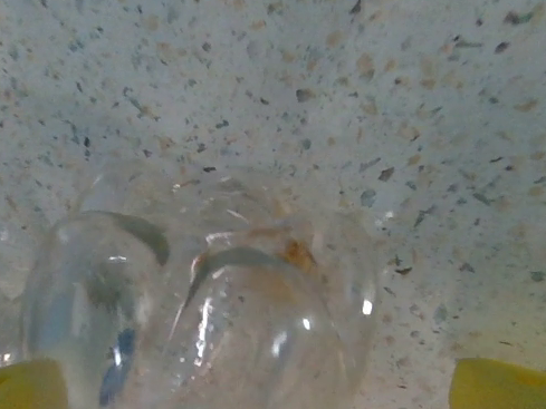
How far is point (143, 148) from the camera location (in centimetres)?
11.5

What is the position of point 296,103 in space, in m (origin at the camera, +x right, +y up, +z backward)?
(0.005, 0.022, -0.096)

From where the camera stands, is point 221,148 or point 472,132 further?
point 221,148

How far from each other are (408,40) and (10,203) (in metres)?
0.131

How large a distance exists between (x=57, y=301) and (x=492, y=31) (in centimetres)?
12.6

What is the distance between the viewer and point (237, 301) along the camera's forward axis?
107mm

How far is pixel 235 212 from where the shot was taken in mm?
110

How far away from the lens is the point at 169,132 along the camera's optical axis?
11.0 cm

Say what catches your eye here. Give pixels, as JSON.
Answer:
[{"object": "clear bottle", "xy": [213, 338]}]

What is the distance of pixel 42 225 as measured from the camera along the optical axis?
0.139m

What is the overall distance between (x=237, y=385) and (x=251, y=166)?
0.057 metres

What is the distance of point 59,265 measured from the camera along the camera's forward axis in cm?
12.7

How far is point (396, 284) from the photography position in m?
0.100

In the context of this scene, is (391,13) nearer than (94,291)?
Yes

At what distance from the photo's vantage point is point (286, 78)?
0.095m

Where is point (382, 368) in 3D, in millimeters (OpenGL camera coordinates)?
(27, -40, -107)

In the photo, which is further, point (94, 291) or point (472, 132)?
point (94, 291)

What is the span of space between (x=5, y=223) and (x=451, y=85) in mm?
144
